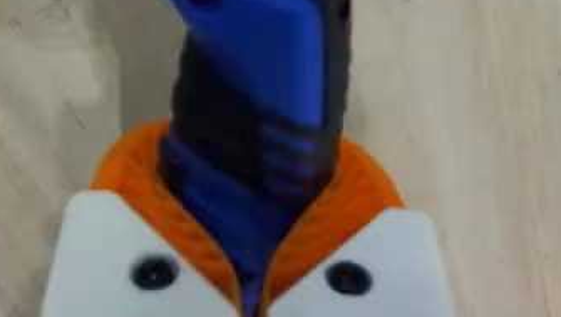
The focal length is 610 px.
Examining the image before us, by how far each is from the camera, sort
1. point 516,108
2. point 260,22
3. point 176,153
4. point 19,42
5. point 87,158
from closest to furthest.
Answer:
point 260,22
point 176,153
point 19,42
point 87,158
point 516,108

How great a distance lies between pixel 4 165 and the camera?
265 mm

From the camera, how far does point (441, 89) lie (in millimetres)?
325

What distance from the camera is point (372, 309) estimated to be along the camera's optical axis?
0.435ft

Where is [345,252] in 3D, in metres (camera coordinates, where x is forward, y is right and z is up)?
(0.146, 0.015, -0.022)

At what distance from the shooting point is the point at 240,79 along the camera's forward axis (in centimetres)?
15.1

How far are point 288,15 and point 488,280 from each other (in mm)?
307

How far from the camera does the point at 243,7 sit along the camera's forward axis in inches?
5.53

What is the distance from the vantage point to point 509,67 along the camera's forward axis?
1.097 ft

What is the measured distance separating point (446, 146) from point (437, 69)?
4.6cm

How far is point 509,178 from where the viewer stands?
368mm

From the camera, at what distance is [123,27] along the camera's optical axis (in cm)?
25.7

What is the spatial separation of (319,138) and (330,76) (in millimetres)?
17

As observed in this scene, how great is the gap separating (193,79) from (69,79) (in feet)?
0.405

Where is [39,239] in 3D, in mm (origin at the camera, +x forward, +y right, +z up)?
(285, -114, -38)

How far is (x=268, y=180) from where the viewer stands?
16.3 cm

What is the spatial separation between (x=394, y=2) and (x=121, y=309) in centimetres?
21.7

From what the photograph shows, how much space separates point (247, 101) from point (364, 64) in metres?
0.162

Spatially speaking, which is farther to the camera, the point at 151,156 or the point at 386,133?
the point at 386,133

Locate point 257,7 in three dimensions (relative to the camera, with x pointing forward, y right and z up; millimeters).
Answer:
(140, -5, 35)

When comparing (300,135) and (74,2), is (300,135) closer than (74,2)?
Yes

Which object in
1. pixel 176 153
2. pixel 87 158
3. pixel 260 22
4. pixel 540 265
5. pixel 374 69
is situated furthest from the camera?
pixel 540 265
